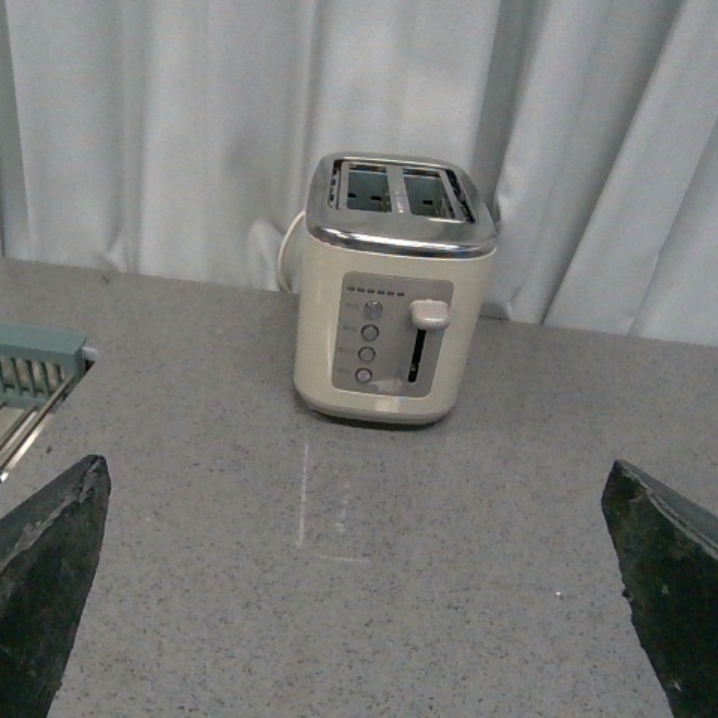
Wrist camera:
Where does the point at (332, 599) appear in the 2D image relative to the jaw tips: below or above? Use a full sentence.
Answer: The point at (332, 599) appears below the jaw tips in the 2D image.
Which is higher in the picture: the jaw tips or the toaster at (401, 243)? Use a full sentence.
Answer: The toaster at (401, 243) is higher in the picture.
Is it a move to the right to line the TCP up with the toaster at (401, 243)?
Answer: Yes.
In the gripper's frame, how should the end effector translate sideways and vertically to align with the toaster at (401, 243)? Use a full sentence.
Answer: It's 0.067 m to the right and 0.072 m down in the gripper's frame.
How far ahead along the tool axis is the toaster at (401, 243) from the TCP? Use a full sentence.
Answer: The fingertips would draw level with the toaster at (401, 243) after a forward move of 0.342 m.
